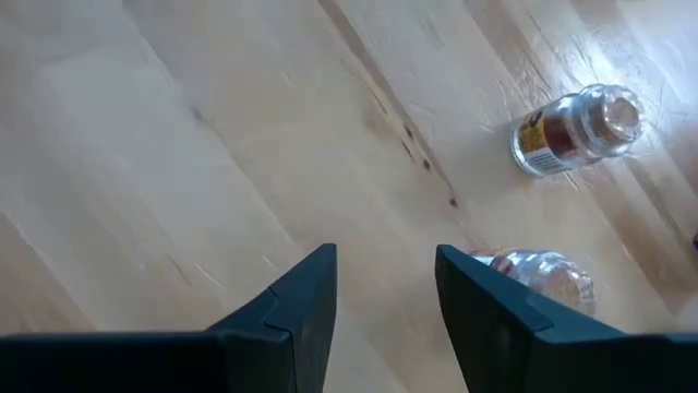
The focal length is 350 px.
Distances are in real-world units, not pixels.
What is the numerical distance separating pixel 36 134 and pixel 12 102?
0.016m

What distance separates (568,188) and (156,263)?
0.244 meters

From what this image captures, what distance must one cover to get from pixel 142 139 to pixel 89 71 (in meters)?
0.038

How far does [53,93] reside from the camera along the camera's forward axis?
152mm

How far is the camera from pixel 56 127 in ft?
0.494

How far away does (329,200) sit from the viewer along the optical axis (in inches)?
7.17

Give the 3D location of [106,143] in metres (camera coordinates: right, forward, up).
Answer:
(-0.111, 0.155, 0.024)

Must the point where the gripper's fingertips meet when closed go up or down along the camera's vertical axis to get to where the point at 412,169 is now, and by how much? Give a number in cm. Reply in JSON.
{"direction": "up", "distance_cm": 3.4}

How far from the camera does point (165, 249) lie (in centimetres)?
15.6

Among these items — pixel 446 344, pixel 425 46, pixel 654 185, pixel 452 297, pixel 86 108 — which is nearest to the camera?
pixel 452 297

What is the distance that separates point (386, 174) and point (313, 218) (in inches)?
1.87

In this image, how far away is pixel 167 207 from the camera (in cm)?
15.9

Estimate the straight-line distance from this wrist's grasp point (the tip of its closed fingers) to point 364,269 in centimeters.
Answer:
7.6

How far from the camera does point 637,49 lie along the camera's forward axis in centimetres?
27.4

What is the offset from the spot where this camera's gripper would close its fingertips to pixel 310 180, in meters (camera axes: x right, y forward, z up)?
(-0.034, 0.071, 0.027)

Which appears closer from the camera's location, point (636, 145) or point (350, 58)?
point (350, 58)

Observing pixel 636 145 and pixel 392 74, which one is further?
pixel 636 145

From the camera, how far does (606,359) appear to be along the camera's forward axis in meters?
0.043

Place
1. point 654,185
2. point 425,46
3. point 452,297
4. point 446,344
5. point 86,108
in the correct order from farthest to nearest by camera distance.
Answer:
point 654,185 → point 425,46 → point 446,344 → point 86,108 → point 452,297

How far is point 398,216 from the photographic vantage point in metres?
0.192

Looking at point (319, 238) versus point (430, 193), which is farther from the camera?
point (430, 193)

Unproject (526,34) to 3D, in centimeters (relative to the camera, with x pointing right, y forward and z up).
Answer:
(11.7, 24.1, 11.2)

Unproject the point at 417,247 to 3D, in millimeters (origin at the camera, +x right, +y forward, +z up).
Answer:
(33, 193, -27)

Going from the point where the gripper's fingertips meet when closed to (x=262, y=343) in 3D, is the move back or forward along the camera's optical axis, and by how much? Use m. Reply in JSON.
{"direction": "back", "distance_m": 0.064}

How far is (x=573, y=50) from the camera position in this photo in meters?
0.252

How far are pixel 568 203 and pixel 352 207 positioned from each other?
14.8cm

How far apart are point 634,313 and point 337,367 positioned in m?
0.204
